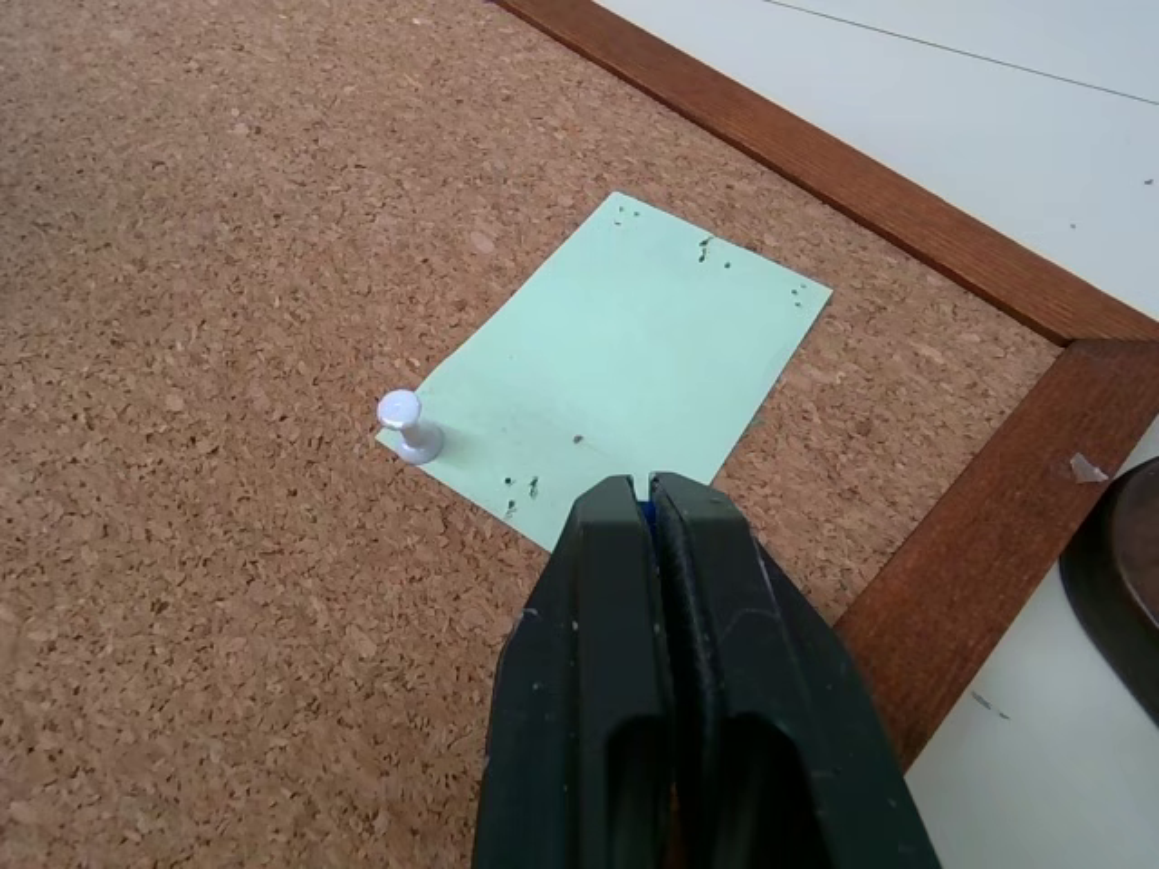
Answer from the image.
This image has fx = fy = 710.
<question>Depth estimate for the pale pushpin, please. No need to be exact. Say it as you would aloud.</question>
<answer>Eleven centimetres</answer>
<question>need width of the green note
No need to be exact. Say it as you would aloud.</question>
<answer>Five centimetres</answer>
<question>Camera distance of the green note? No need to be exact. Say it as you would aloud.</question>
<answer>Twelve centimetres</answer>
